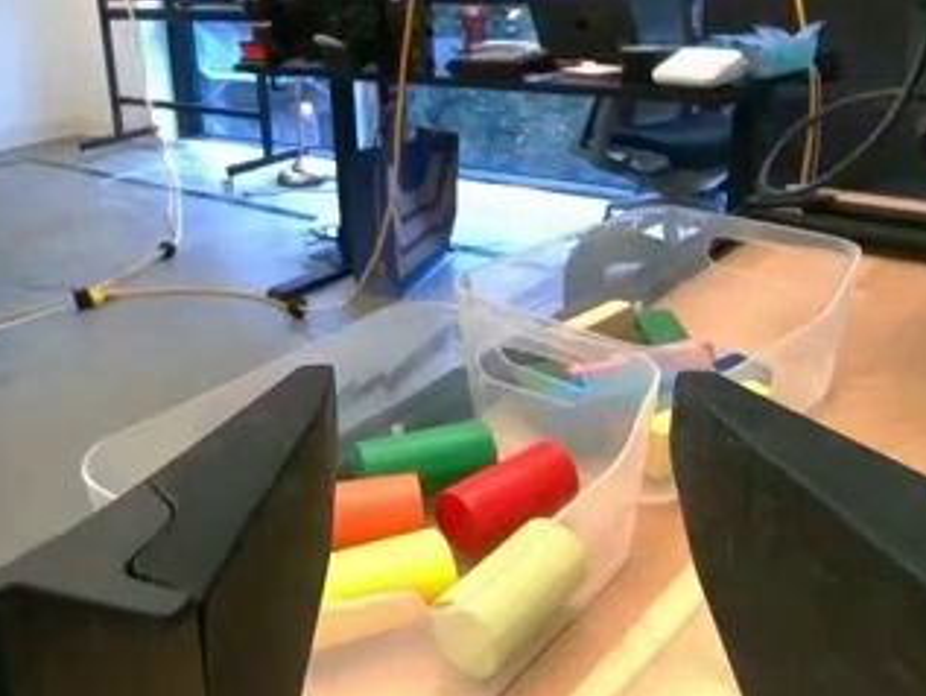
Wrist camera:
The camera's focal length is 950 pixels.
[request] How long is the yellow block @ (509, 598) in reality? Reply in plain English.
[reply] I make the yellow block @ (509, 598) about 67 mm.
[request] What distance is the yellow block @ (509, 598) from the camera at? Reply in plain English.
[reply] It's roughly 327 mm from the lens.
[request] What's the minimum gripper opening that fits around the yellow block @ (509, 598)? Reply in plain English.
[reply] Close to 31 mm.
